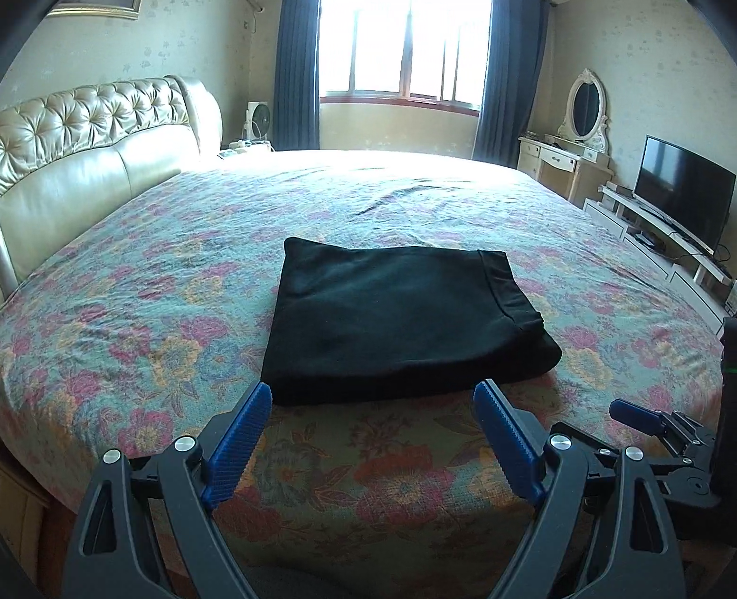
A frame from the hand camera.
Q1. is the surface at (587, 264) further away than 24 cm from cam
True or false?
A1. true

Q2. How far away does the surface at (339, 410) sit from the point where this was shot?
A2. 24.6 cm

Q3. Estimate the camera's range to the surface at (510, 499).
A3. 17.5 cm

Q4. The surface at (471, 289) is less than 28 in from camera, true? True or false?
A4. true

